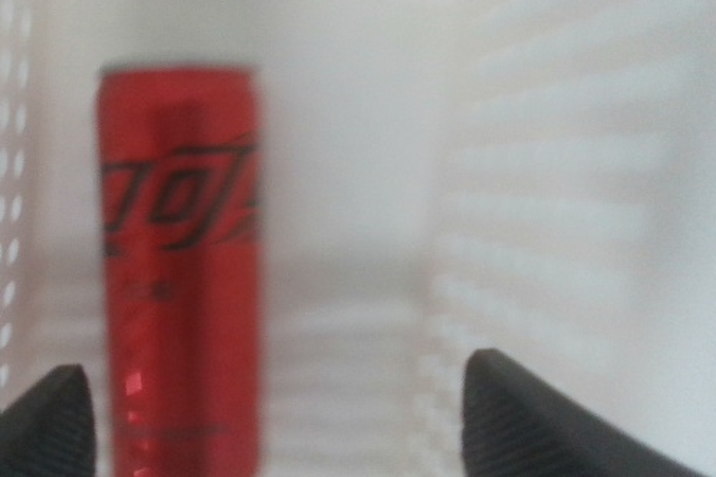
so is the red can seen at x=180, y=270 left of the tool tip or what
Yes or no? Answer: Yes.
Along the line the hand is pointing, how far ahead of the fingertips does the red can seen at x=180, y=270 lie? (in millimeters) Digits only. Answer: 78
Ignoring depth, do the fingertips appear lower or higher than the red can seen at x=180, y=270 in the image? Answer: Lower.
